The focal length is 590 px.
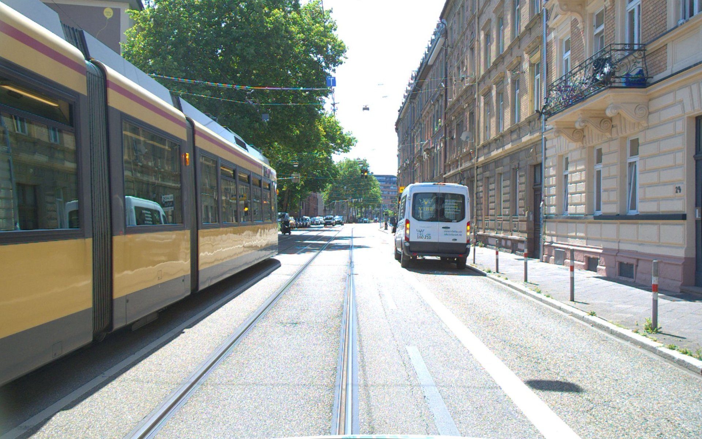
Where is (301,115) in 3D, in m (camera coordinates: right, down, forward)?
(-3.39, -5.81, 35.87)

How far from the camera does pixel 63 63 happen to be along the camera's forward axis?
17.0 ft

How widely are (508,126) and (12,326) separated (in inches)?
915

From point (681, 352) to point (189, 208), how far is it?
7.00 m

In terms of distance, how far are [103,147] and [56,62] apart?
3.65 feet

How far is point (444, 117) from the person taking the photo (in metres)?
42.2

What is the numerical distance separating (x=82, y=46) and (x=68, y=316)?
8.64 feet

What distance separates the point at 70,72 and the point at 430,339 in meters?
4.93

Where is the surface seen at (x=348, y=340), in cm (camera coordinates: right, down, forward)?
(-11, 152, 761)

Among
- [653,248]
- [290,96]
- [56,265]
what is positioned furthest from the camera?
[290,96]

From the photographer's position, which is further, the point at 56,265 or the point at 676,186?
the point at 676,186

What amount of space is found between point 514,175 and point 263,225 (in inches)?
497

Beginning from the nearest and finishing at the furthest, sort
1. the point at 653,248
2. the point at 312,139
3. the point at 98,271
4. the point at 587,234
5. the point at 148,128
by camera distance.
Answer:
the point at 98,271 < the point at 148,128 < the point at 653,248 < the point at 587,234 < the point at 312,139

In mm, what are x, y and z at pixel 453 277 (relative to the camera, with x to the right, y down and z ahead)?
(2606, 1568, 15855)

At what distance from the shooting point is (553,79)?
64.6ft

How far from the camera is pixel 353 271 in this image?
16910mm

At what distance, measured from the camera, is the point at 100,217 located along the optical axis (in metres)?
5.84

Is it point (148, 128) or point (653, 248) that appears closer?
point (148, 128)

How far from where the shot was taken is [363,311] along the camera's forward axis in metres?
9.83

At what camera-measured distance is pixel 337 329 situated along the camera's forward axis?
8.26 meters

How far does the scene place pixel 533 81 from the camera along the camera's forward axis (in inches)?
872

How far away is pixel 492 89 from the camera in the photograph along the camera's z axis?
28.3m
